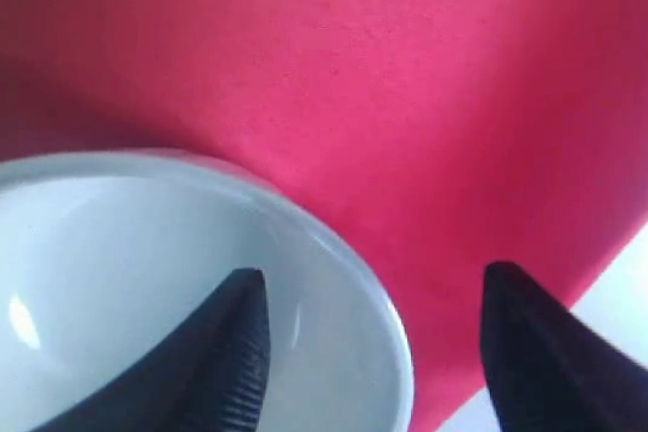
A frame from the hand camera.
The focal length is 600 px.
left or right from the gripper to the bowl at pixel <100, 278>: Left.
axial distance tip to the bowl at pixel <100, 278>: 0.05 metres.
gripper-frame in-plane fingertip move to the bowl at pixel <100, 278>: Left 0.08 metres, down 0.02 metres.
